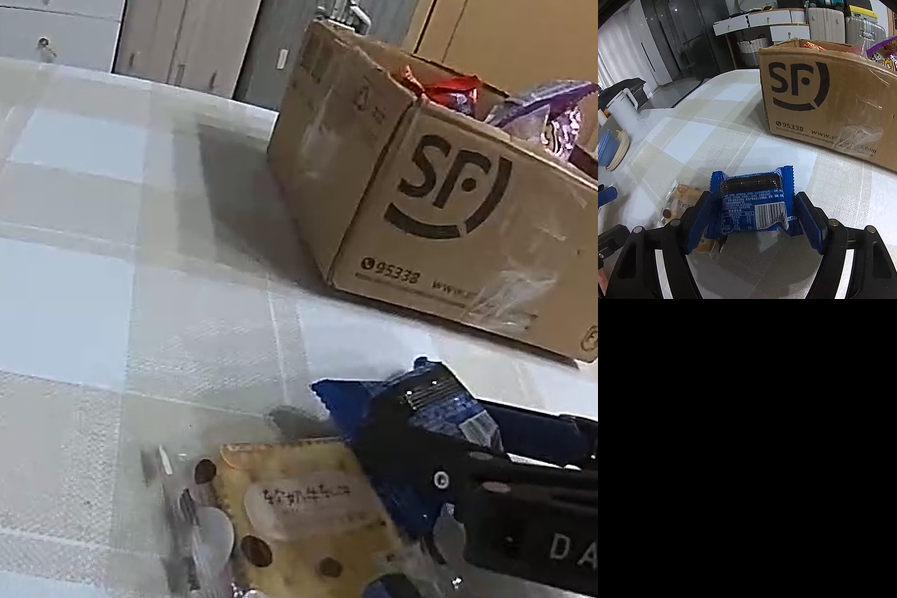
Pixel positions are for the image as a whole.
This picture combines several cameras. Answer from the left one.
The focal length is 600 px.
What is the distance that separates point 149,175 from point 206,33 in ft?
4.34

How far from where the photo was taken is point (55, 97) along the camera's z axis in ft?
1.42

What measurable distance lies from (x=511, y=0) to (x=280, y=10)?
1.22 m

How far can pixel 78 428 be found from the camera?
0.21 m

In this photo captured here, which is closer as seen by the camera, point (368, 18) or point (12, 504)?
point (12, 504)

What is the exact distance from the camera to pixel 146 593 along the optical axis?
0.17 m

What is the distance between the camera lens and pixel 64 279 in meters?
0.28

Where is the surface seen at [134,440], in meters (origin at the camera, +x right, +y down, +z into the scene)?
(-0.061, 0.053, 0.220)

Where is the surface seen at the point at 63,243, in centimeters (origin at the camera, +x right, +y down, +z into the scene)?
(-11.8, -3.1, 29.7)

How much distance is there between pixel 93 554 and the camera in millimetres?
177

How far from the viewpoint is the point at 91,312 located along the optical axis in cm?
26.5

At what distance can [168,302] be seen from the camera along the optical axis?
29.1 centimetres

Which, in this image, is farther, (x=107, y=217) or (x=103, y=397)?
(x=107, y=217)

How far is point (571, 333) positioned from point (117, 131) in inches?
13.41

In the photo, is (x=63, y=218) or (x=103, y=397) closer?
(x=103, y=397)

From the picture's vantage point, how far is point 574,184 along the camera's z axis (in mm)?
312

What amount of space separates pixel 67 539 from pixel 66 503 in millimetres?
14
